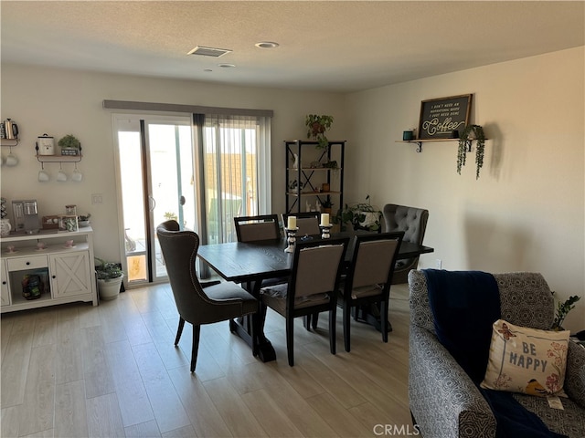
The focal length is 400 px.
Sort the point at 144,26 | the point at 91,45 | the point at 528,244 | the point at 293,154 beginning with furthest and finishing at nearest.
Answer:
the point at 293,154
the point at 528,244
the point at 91,45
the point at 144,26

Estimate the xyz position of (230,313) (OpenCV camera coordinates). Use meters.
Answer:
(-0.45, 0.69, 2.92)

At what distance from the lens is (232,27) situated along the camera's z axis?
2609 millimetres

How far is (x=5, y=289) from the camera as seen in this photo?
12.2ft

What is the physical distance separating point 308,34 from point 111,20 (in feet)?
4.14

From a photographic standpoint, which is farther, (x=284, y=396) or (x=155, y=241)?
(x=155, y=241)

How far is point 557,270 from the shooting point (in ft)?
11.3

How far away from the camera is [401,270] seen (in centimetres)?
370

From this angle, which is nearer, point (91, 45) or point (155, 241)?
point (91, 45)

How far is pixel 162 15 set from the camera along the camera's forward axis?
7.77 feet

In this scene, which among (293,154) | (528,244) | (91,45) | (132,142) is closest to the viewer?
(91,45)

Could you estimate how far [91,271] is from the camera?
4066mm

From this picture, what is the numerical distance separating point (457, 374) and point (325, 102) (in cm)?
452

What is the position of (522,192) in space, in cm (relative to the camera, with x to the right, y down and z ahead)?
(211, -25, 365)

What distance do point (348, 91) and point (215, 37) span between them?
3.05 m

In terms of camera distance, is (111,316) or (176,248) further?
(111,316)

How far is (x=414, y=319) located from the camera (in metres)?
2.19

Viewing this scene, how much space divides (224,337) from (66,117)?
2.84 metres

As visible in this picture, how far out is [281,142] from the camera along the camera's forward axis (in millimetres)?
5422

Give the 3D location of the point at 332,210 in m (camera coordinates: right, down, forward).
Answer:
(0.59, -0.13, 5.91)

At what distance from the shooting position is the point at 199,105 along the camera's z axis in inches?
188

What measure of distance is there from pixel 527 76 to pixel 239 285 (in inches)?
125

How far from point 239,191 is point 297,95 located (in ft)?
5.08
